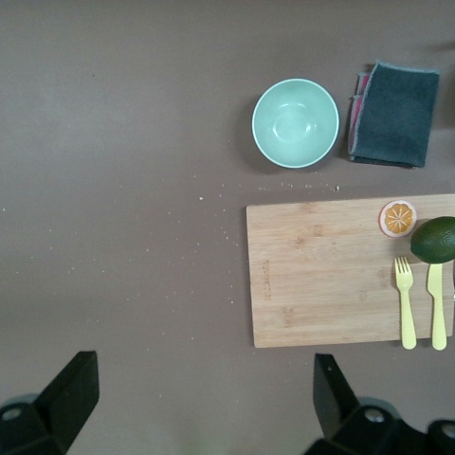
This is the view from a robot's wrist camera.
Operator: For grasp planning: is the width of the green bowl seen at <295, 118> less than 0.27 metres?
Robot: Yep
Operator: Is the green bowl seen at <295, 118> down or up from the cutting board seen at <322, 279> as it appears in the image?
Robot: up
Operator: Which way sideways should the cutting board seen at <322, 279> move so that it sits halfway across the photo horizontally?
Robot: left
